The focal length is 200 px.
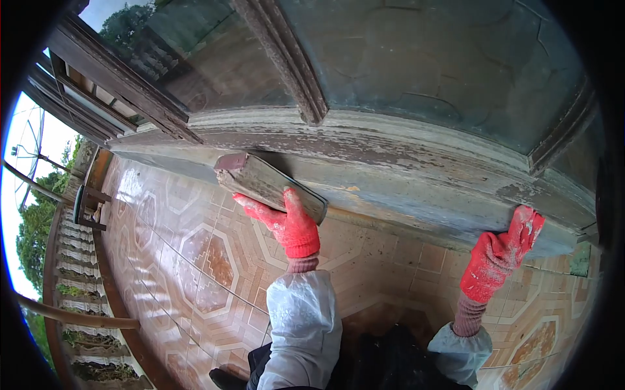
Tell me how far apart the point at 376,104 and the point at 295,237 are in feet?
0.75

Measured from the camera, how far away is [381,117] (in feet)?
0.47

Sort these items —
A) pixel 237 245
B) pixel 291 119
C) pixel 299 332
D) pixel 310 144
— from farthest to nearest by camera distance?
pixel 237 245 > pixel 299 332 > pixel 310 144 > pixel 291 119

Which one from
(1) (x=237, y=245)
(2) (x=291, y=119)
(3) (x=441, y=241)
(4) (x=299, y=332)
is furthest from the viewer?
(1) (x=237, y=245)

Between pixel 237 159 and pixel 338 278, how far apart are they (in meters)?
0.35

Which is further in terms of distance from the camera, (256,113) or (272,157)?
(272,157)

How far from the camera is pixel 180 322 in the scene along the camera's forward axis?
57.4cm

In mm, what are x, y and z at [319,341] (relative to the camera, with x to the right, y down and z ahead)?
(22, 250, 292)

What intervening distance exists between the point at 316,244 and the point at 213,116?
0.26 metres

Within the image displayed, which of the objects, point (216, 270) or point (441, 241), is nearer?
point (441, 241)

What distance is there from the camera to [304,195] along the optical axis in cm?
32.5

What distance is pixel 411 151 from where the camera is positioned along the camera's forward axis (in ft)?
0.50

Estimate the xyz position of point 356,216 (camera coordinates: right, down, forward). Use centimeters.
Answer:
(11.8, 3.8, 47.0)

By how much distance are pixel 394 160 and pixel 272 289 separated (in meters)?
0.28

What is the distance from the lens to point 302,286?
0.29 m

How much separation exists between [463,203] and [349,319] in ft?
1.18

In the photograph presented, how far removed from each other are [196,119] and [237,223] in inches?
15.48

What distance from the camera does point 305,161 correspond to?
0.28m

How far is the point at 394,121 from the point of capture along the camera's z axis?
5.41 inches

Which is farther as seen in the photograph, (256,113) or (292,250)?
(292,250)

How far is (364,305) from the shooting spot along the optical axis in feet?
1.33

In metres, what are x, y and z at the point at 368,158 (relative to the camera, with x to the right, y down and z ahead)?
(0.062, -0.043, 0.192)

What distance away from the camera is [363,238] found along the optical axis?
1.468 feet
